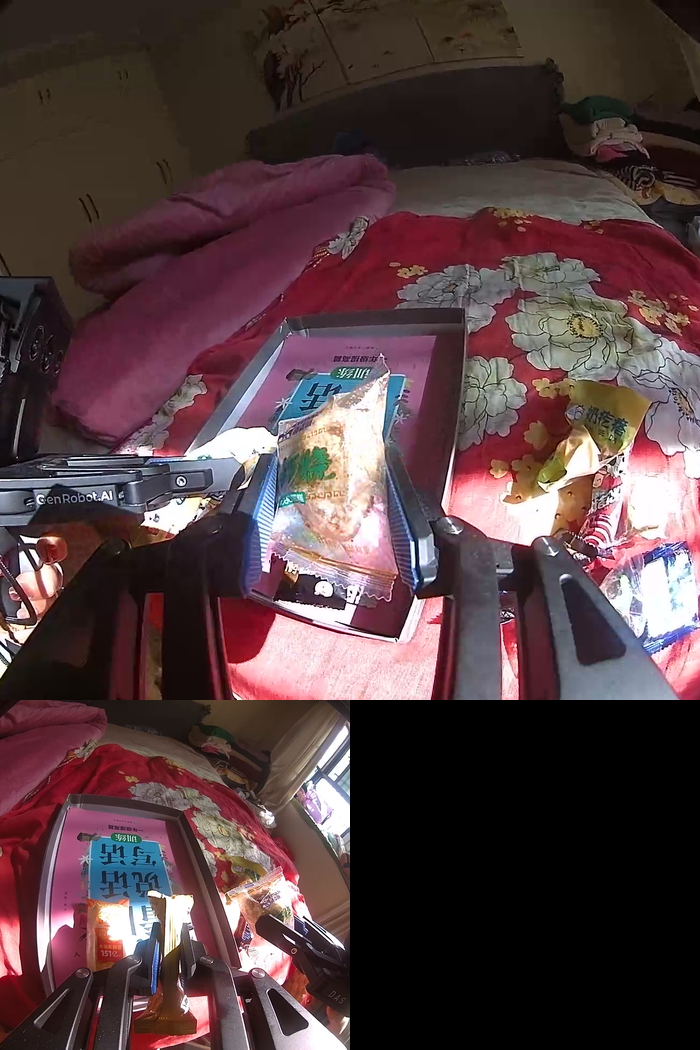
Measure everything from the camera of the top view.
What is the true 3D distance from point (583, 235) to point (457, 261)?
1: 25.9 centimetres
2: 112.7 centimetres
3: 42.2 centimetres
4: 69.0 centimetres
1
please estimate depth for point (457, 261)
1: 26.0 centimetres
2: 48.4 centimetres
2
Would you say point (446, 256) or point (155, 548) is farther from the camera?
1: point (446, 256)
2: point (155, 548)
1
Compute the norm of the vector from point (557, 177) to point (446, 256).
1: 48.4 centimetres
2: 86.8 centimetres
2
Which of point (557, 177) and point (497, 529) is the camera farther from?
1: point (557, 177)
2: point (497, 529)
1
